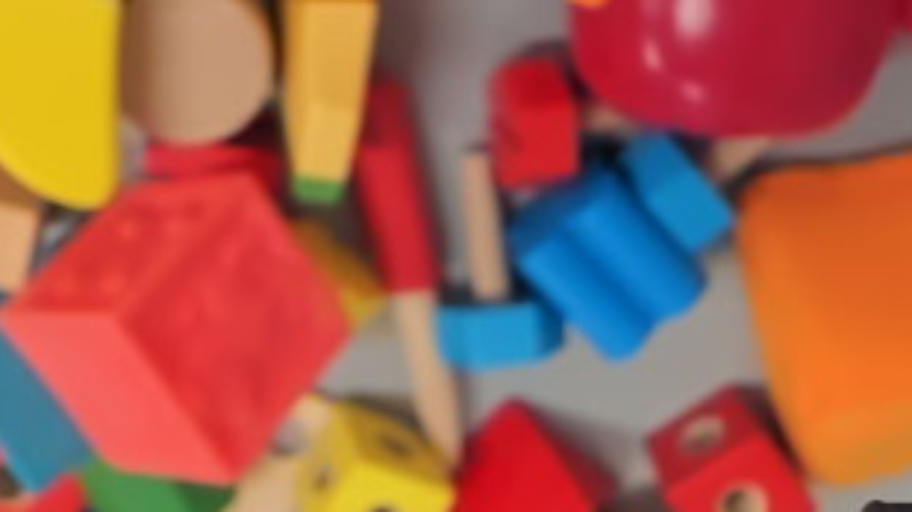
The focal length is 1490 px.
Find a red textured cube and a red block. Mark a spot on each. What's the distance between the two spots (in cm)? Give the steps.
Red textured cube: pixel (528, 486), depth ≈ 42.4 cm
Red block: pixel (180, 319), depth ≈ 35.1 cm
Offset in the image plane ≈ 10.8 cm
Depth offset = 42.4 - 35.1 = 7.3 cm
Total distance = √(offset in the image plane² + depth offset²) = √(10.8² + 7.3²) = 13.0 cm
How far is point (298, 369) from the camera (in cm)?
37.0
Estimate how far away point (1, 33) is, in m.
0.330
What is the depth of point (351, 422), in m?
0.428
